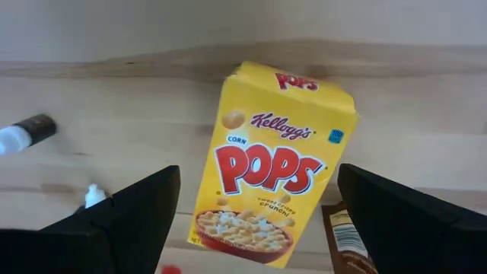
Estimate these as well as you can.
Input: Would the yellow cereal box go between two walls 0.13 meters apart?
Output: Yes
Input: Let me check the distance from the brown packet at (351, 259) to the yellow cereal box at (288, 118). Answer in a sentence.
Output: The distance of the brown packet at (351, 259) from the yellow cereal box at (288, 118) is about 0.097 meters.
